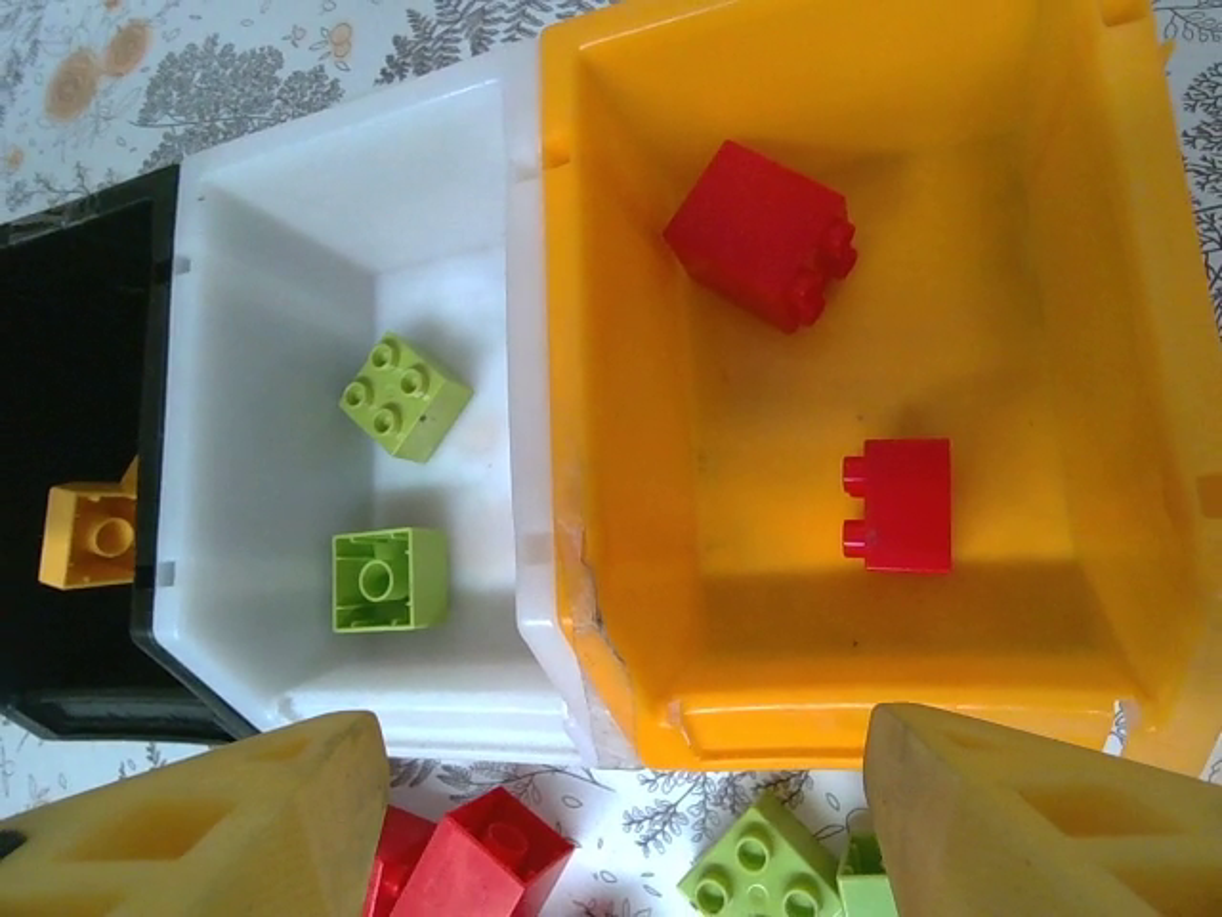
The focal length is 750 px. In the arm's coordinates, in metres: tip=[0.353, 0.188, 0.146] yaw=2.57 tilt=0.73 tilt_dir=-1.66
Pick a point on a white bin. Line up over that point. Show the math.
White bin: at (287, 230)
Spot straight below the gripper: (767, 677)
Gap right in the picture ≈ -0.143 m
Gap up in the picture ≈ 0.136 m
Picture right, in the arm's axes = (cos(yaw), sin(yaw)) = (cos(2.57), sin(2.57)) = (-0.841, 0.541)
Picture up, in the arm's axes = (-sin(yaw), cos(yaw)) = (-0.541, -0.841)
Move = gap right × picture right + gap up × picture up = -0.143 × (-0.841, 0.541) + 0.136 × (-0.541, -0.841) = (0.047, -0.192) m
Target = tip + move = (0.353, 0.188) + (0.047, -0.192) = (0.400, -0.004) m
Distance to move = √(0.047² + (-0.192)²) = 0.198 m
Lined up already (within 0.02 m)? 0.198 ≥ 0.02, so no
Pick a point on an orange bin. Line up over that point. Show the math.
Orange bin: at (631, 478)
Spot straight below the gripper: (767, 677)
Gap right in the picture ≈ -0.028 m
Gap up in the picture ≈ 0.046 m
Picture right, in the arm's axes = (cos(yaw), sin(yaw)) = (cos(2.57), sin(2.57)) = (-0.841, 0.541)
Picture up, in the arm's axes = (-sin(yaw), cos(yaw)) = (-0.541, -0.841)
Move = gap right × picture right + gap up × picture up = -0.028 × (-0.841, 0.541) + 0.046 × (-0.541, -0.841) = (-0.001, -0.054) m
Target = tip + move = (0.353, 0.188) + (-0.001, -0.054) = (0.352, 0.134) m
Distance to move = √((-0.001)² + (-0.054)²) = 0.054 m
Lined up already (within 0.02 m)? 0.054 ≥ 0.02, so no
